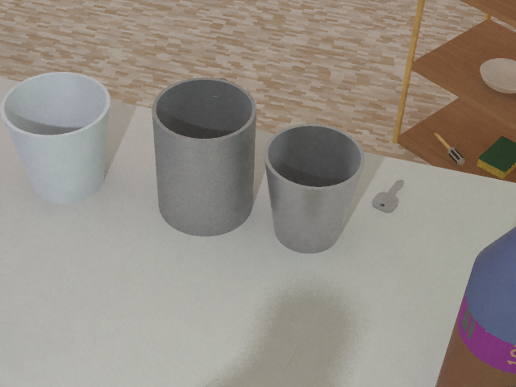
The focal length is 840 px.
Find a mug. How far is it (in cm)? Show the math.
Position in the image: (205, 168)
Endpoints: (204, 77), (204, 235)
Span in pixels = 235 - 77 = 158 px
Actual span ≈ 12.5 cm
Depth = focal length × actual span / span in pixels = 840 × 12.5 / 158 = 66.5 cm
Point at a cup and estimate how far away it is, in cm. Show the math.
Position in the image: (312, 165)
Endpoints: (283, 244), (325, 125)
Span in pixels = √((325 - 283)² + (244 - 125)²) = 126 px
Actual span ≈ 9.9 cm
Depth = focal length × actual span / span in pixels = 840 × 9.9 / 126 = 66.0 cm
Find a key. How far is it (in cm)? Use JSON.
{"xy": [388, 198], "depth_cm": 70.5}
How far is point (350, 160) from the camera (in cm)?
64.6
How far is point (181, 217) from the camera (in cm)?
66.1
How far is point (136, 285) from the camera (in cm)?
63.1
